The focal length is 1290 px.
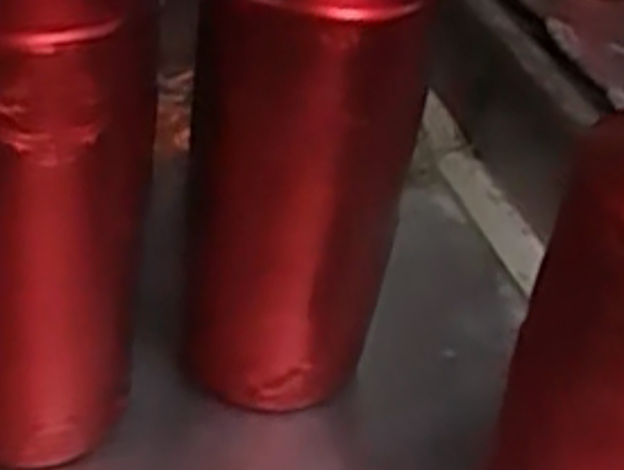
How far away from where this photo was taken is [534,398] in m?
0.410

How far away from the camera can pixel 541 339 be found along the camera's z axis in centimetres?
40.0

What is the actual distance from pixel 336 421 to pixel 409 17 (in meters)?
0.183

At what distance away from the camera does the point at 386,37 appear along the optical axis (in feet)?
1.401

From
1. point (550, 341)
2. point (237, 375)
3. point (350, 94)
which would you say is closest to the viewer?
point (550, 341)

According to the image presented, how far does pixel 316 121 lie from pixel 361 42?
0.045 metres

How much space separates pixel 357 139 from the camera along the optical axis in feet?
1.500

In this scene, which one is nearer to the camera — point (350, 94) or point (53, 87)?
point (53, 87)

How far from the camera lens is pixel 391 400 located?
1.826 ft

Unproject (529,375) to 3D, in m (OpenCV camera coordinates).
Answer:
(0.069, 0.045, 0.409)

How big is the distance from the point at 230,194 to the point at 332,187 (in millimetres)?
60

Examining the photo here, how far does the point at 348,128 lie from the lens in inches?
17.92

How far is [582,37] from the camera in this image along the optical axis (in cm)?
79.5

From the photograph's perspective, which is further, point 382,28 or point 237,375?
point 237,375

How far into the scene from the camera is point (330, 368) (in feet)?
1.744

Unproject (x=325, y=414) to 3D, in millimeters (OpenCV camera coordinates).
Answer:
(6, 75, 540)

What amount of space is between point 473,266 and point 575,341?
277mm

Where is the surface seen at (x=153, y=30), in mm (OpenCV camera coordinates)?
(-54, -69, 442)

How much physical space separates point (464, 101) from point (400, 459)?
0.336m

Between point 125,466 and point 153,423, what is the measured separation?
2.9cm

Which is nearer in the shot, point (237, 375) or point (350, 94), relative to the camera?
point (350, 94)

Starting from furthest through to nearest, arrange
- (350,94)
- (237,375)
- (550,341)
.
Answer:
(237,375) → (350,94) → (550,341)

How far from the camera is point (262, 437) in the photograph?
51.5 cm
